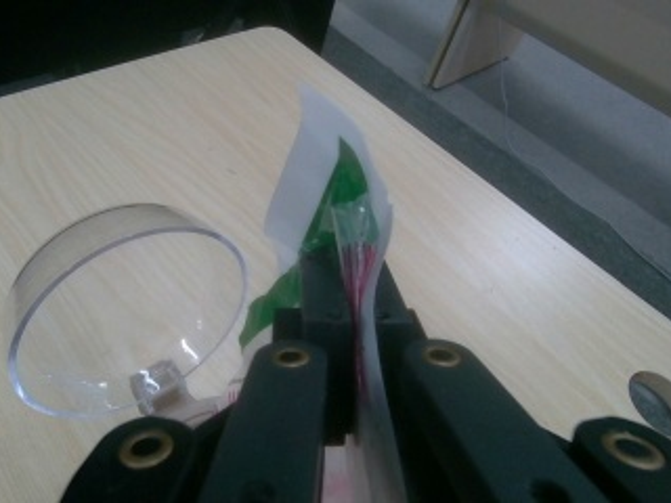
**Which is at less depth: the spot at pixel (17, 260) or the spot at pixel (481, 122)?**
the spot at pixel (17, 260)

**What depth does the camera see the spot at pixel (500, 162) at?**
154 centimetres

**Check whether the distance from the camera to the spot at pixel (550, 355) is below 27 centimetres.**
no

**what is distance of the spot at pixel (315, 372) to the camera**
7 centimetres

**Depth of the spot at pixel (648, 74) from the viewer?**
129 centimetres

